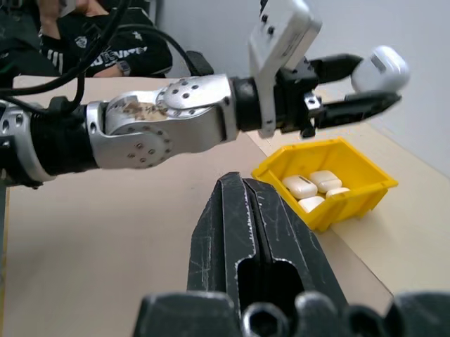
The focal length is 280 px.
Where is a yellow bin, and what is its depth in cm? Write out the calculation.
Location: (358, 168)
Edge pixels: (287, 146), (363, 214)
Apparent size = √((363 - 287)² + (214 - 146)²) = 102 px
Real size ≈ 15.0 cm
Distance = focal length × real size / apparent size = 280 × 15.0 / 102 = 41.2 cm
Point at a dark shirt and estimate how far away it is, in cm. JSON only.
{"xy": [105, 43], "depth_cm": 19.6}
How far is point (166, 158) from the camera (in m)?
0.249
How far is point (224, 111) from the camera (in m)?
0.229
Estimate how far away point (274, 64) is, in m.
0.213
